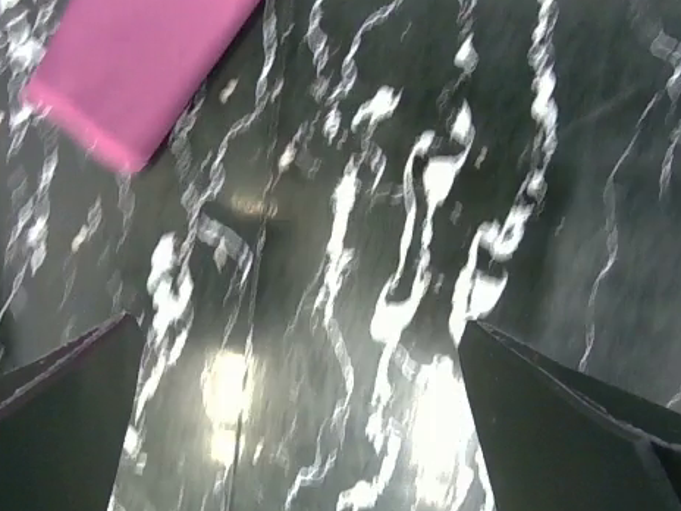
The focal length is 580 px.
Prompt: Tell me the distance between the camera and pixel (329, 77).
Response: Estimated at 29.8 cm.

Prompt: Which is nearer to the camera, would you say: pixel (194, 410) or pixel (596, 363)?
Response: pixel (596, 363)

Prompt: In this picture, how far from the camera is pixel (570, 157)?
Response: I'd estimate 28.1 cm.

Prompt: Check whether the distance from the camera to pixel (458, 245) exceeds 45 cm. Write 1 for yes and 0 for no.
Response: 0

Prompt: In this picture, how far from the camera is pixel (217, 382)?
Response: 32.8 cm or so.

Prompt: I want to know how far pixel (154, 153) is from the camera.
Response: Roughly 31.9 cm.

